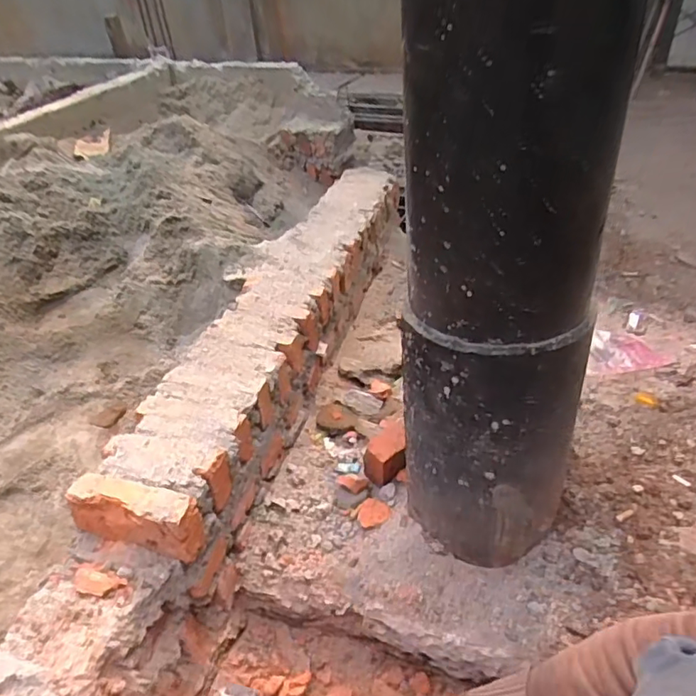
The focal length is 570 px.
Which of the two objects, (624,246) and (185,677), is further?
(624,246)

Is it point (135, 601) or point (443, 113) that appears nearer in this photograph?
point (443, 113)

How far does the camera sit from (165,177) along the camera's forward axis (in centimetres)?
143.5

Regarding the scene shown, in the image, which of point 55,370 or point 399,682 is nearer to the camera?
point 399,682

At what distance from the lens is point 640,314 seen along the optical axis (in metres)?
1.15

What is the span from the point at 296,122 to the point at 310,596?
5.009 feet

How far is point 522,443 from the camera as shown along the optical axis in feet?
1.96

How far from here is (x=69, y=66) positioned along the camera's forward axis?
2212 millimetres

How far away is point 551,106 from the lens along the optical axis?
0.41m

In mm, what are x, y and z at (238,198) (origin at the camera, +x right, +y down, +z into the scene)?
(-315, -429, 1627)

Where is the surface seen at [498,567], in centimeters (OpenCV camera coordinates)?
(19.2, 27.9, 72.1)

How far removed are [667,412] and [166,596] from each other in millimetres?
784

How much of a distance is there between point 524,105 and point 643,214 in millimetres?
1314

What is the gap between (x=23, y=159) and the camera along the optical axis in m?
1.45

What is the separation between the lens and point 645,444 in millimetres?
859

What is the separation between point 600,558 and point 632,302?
65.4 centimetres

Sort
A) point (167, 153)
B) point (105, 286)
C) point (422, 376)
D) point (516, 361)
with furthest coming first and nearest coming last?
point (167, 153), point (105, 286), point (422, 376), point (516, 361)

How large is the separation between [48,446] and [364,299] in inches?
26.88

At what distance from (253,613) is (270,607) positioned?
1.40 inches

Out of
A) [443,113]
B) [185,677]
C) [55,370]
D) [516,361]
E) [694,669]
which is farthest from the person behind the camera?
[55,370]

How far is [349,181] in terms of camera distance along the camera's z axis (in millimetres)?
1376

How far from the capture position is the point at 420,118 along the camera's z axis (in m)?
0.47

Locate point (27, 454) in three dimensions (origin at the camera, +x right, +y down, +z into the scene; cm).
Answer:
(-56.9, 19.0, 100.6)
